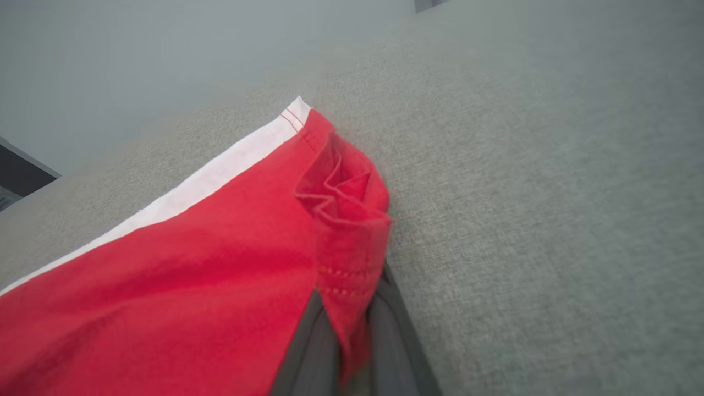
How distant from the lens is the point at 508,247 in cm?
9.2

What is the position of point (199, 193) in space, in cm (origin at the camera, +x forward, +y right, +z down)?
(16.2, -9.0, -1.6)

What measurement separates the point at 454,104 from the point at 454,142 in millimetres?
26

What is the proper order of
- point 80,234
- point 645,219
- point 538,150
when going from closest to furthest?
1. point 645,219
2. point 538,150
3. point 80,234

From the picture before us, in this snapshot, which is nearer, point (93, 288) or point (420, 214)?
point (420, 214)

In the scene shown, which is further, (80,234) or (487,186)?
(80,234)

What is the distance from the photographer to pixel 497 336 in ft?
0.27

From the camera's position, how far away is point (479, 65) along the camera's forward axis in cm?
14.5

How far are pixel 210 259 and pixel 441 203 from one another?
0.10 metres

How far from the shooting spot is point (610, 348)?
7.1 cm

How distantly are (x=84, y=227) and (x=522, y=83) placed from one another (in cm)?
30.6

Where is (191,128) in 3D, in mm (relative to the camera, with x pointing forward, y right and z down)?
(233, -138, -79)

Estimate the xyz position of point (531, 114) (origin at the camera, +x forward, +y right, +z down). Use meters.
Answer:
(0.117, 0.079, -0.046)

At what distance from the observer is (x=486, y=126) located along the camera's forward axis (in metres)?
0.12

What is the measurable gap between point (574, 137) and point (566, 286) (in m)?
0.06

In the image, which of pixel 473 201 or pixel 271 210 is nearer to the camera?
pixel 473 201

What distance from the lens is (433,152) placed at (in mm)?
123

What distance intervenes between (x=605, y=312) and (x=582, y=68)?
113 mm

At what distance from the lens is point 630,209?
0.281 feet

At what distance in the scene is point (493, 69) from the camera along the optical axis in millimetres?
140

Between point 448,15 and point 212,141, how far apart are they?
0.19 m

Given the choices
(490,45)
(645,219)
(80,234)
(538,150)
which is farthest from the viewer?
(80,234)

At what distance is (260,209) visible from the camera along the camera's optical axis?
0.13 metres
